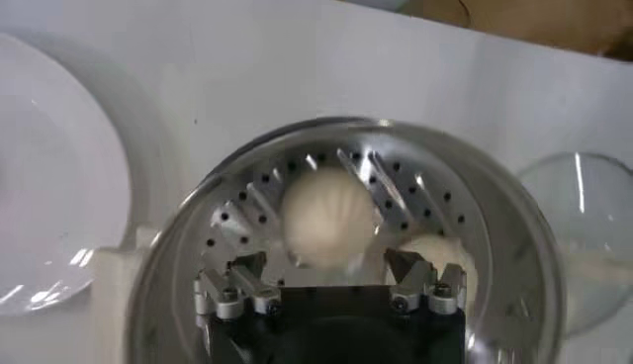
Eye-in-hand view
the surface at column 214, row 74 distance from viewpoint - 37.3 centimetres
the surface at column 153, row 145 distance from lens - 38.2 centimetres
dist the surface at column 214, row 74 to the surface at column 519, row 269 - 36.1 centimetres
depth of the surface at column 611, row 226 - 46.0 centimetres
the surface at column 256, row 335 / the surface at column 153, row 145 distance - 32.1 centimetres
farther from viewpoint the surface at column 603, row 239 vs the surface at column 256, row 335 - The surface at column 603, row 239
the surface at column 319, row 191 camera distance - 22.9 centimetres
